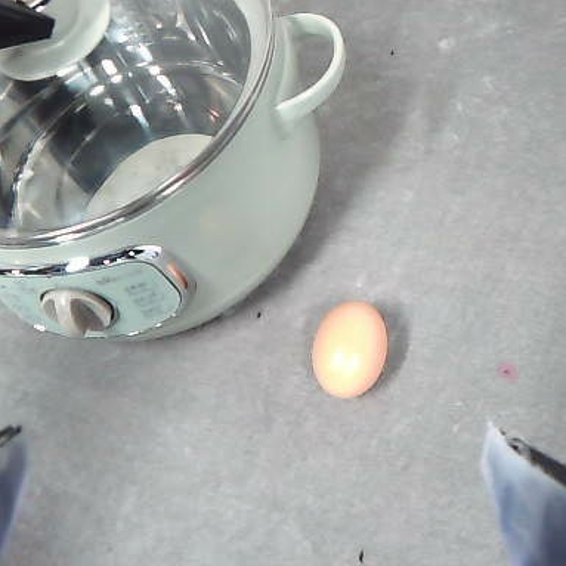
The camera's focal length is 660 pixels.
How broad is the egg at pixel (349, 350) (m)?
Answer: Around 0.042 m, I'd say.
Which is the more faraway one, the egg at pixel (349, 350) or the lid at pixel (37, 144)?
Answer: I'd go with the lid.
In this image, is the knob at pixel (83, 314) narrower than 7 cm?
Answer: Yes
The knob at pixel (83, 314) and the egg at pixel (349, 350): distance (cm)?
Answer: They're about 15.0 cm apart.
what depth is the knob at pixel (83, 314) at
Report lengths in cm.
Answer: Approximately 37.0 cm.
